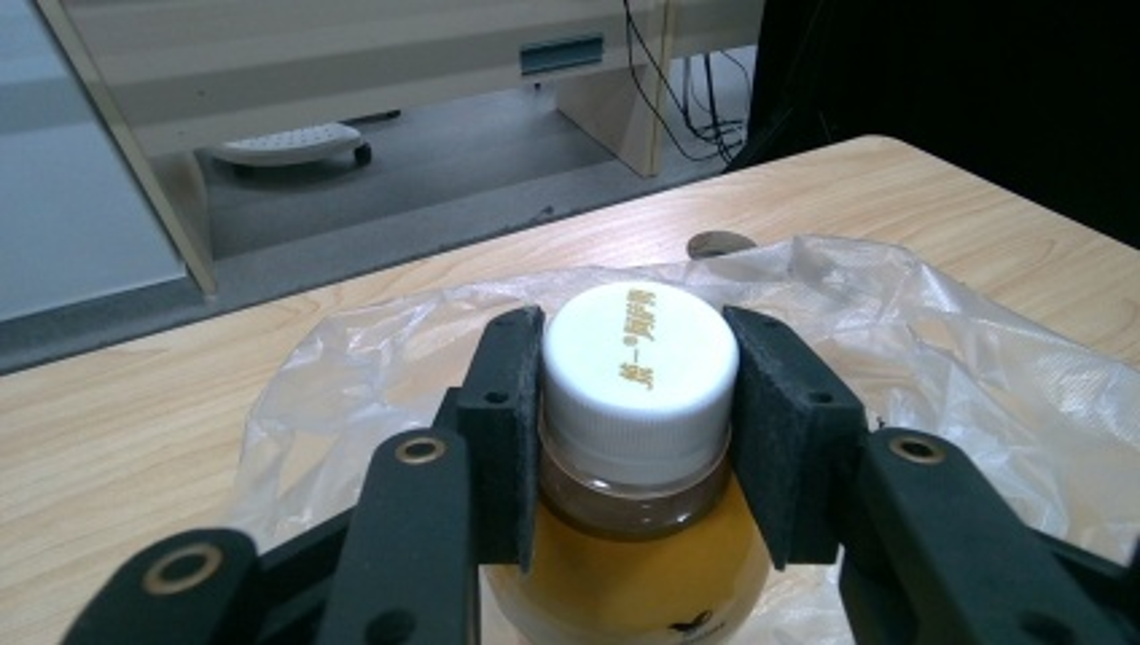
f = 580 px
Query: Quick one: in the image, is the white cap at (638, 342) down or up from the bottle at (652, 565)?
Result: Up
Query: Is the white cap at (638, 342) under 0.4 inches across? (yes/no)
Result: No
